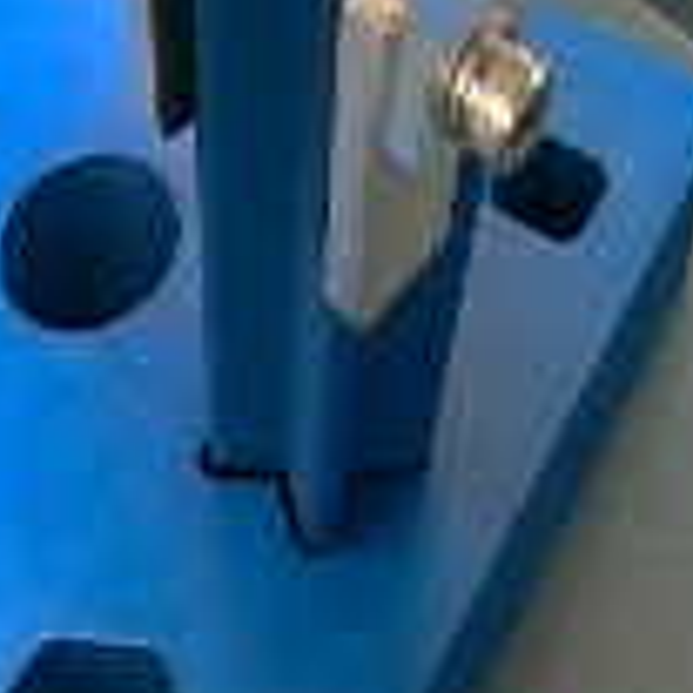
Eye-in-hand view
### depth of the spot at pixel (245,575)
No need to be exact.
197 millimeters.

### What's the depth of the spot at pixel (541,454) in this frame? No need to be exact.
210 millimeters.

### The spot at pixel (279,454) or the spot at pixel (588,433), which one's closer?
The spot at pixel (279,454).

### Depth check: which is nearer the camera, the spot at pixel (655,30) or the spot at pixel (407,413)?
The spot at pixel (407,413).

### What distance is there between the spot at pixel (63,232) and the spot at pixel (407,413)? No need to be exact.
111 millimeters.

